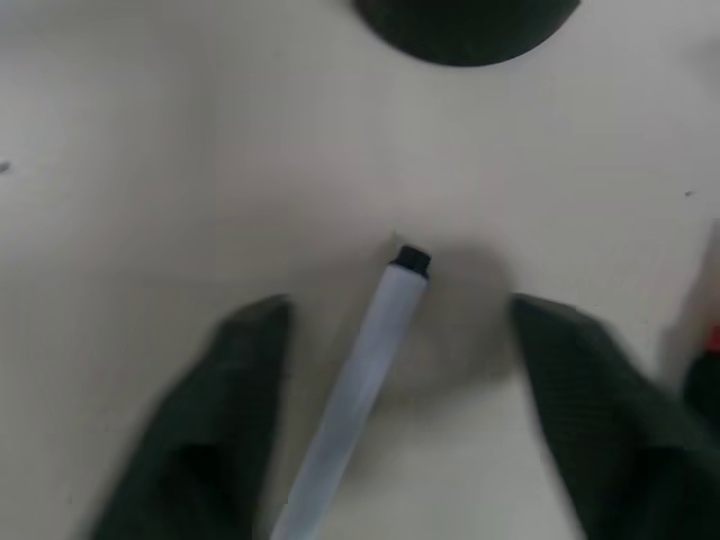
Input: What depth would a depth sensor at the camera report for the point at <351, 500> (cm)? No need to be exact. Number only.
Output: 10
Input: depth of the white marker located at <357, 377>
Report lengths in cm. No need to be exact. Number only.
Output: 10
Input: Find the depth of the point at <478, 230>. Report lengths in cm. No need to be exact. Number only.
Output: 10
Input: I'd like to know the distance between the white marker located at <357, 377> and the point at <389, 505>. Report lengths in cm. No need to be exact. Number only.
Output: 3
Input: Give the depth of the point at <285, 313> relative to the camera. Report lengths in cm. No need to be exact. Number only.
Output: 10
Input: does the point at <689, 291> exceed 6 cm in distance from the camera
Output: yes
